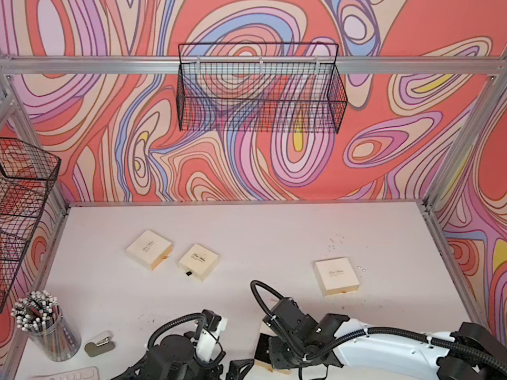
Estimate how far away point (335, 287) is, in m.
0.99
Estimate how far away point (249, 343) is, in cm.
91.8
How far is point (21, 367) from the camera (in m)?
0.89
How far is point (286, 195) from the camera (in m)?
1.25
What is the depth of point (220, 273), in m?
1.06
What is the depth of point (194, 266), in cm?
103.0
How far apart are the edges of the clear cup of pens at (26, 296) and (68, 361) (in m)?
0.19
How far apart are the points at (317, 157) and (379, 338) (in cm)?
69.7
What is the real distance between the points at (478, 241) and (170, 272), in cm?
83.7
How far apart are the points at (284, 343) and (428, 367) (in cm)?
35.0
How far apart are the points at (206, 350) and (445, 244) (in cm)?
87.5
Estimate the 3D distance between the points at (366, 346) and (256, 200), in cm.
75.9
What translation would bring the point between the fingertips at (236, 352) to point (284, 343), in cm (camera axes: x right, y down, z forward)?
10.0, -1.5, 1.3
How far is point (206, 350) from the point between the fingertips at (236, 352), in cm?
11.3
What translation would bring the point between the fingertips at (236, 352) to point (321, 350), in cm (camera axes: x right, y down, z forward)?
13.7, -5.1, -16.3
